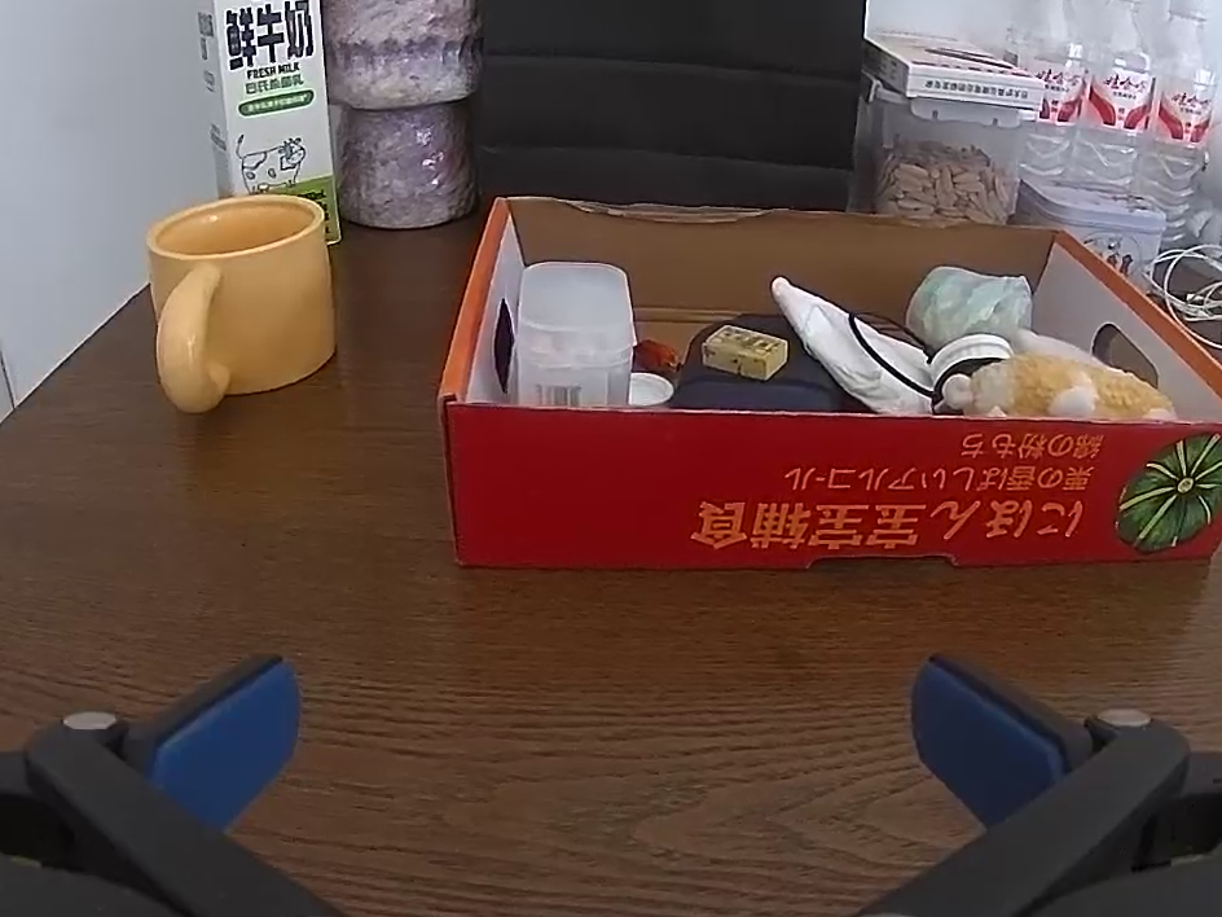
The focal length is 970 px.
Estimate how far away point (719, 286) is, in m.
0.536
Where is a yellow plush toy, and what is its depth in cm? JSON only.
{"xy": [1066, 381], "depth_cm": 35.1}
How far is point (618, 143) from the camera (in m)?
0.638
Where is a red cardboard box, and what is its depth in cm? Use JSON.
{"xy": [817, 487], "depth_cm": 33.3}
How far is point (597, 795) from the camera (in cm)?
26.7
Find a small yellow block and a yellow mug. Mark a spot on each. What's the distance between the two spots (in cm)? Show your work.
Small yellow block: pixel (742, 345), depth ~ 41.3 cm
Yellow mug: pixel (242, 297), depth ~ 43.7 cm
Offset in the image plane ~ 23.4 cm
Depth offset = 43.7 - 41.3 = 2.4 cm
Distance = sqrt(offset in the image plane**2 + depth offset**2) = sqrt(23.4**2 + 2.4**2) = 23.5 cm
